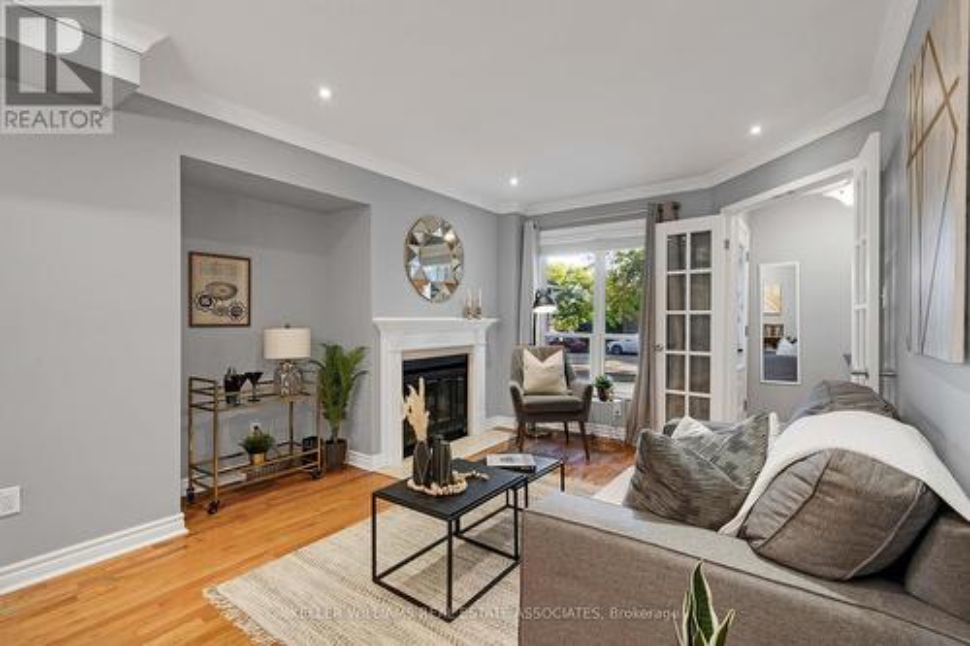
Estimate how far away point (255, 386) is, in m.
3.262
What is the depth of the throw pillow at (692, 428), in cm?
185.1
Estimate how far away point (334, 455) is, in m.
3.699
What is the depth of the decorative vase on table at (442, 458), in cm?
207.6
